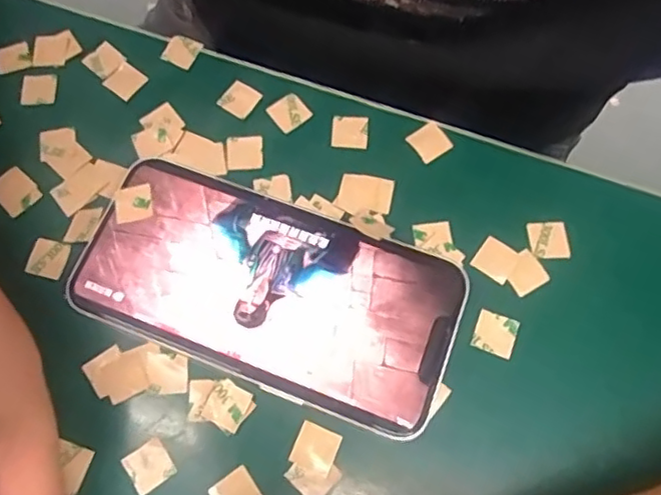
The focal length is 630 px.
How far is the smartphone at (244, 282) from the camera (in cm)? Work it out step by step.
Opposite edges: (94, 233), (447, 361)
True size across the line of sight ≈ 14.6 cm
Size in the image = √((447 - 94)² + (361 - 233)²) = 375 px
Distance from the camera = focal length · true size / size in the image = 630 · 14.6 / 375 = 24.5 cm
